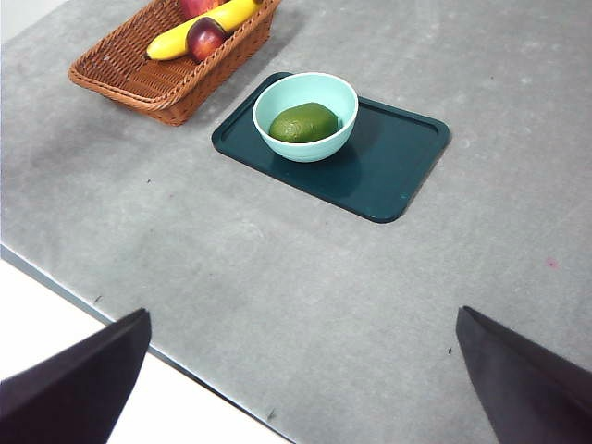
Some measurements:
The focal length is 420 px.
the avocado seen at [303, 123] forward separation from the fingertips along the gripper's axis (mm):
372
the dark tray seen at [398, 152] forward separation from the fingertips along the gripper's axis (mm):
384
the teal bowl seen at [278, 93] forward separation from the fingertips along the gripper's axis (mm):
421
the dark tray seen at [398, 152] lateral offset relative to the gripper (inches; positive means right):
+4.4
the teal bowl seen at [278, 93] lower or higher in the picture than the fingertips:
higher
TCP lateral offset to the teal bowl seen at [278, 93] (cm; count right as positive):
-3.0
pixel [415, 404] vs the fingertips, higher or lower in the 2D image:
lower
